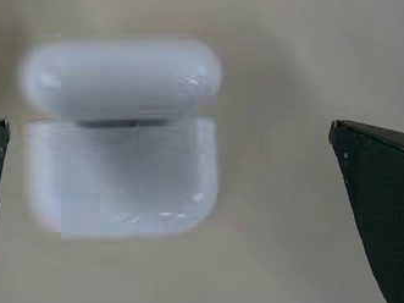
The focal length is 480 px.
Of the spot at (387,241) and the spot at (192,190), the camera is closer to the spot at (387,241).
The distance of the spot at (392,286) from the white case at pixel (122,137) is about 6 cm.
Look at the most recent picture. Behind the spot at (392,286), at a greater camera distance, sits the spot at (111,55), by 3 cm.
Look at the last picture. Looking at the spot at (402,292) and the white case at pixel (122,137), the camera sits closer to the spot at (402,292).
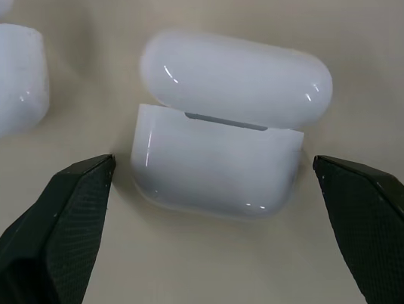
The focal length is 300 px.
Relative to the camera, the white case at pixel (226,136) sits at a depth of 8 cm.
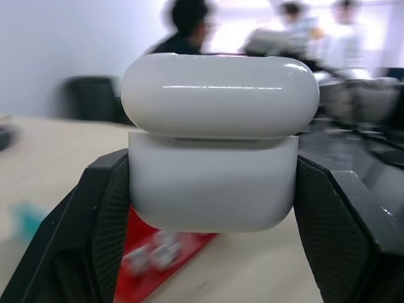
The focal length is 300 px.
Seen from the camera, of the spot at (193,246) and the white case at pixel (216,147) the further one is the spot at (193,246).
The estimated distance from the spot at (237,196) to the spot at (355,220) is 3 cm.
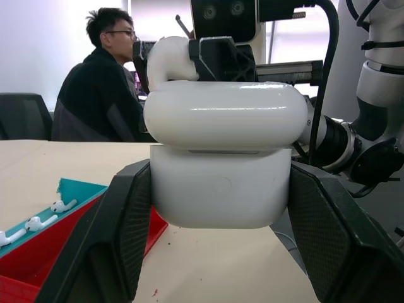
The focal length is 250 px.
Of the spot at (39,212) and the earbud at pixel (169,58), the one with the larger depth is the spot at (39,212).
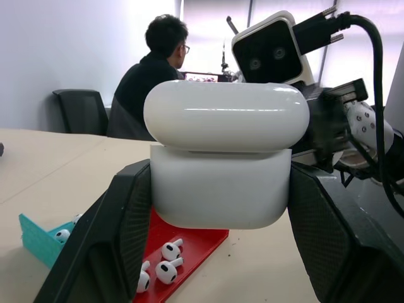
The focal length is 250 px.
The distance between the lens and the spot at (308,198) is 8 cm.
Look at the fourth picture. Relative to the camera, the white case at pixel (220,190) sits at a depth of 8 cm.
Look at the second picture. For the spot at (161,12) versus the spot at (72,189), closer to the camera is the spot at (72,189).
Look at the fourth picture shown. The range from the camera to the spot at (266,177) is 8 cm.
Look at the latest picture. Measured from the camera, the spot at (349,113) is 23 cm away.
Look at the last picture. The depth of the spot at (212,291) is 21 cm.
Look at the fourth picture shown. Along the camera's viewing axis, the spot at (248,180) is 8 cm out.
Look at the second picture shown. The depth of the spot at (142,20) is 9 cm.
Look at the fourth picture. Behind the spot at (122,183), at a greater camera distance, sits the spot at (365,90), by 21 cm.
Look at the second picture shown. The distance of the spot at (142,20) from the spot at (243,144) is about 5 cm.
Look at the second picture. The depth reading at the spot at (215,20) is 9 cm.
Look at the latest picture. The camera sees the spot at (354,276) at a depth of 6 cm.
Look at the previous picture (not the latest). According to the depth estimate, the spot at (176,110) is 7 cm from the camera.
